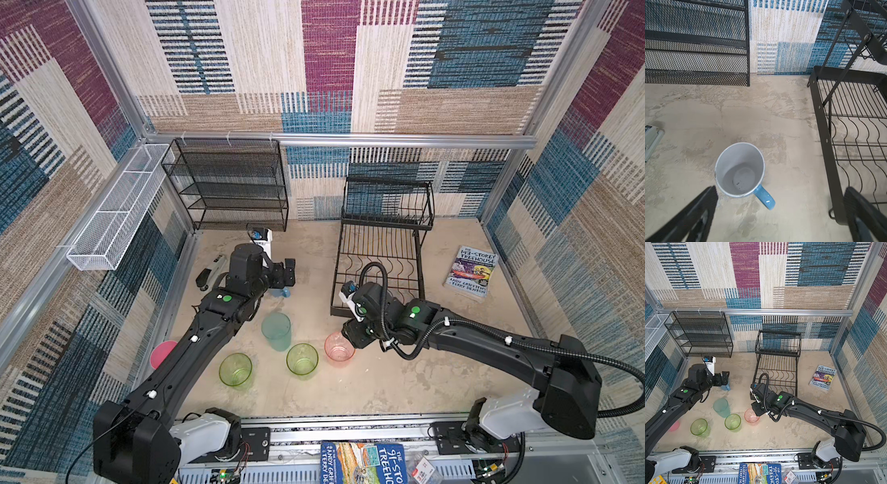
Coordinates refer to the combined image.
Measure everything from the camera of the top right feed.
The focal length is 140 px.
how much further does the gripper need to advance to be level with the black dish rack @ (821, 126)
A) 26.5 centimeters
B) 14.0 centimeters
A)
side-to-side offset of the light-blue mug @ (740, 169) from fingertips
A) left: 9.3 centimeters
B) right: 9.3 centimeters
A)
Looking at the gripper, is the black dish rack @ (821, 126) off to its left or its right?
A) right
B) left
A)
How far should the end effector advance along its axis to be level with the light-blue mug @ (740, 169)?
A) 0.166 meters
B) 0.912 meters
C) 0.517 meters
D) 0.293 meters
A)
